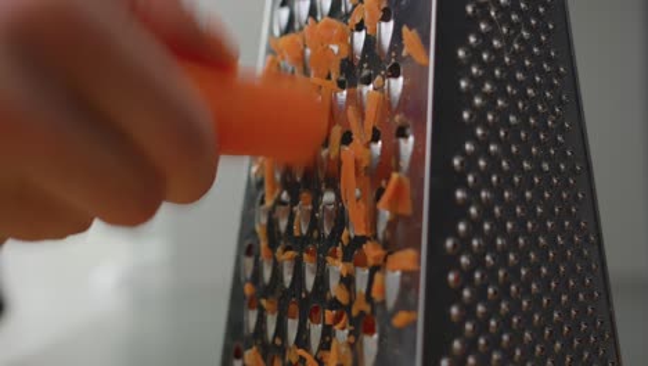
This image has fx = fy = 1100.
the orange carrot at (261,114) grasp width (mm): 20
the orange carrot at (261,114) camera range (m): 0.256
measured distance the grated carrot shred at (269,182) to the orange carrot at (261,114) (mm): 66
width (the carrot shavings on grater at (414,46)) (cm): 0.5
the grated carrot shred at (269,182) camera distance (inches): 12.6
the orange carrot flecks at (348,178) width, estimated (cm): 0.3
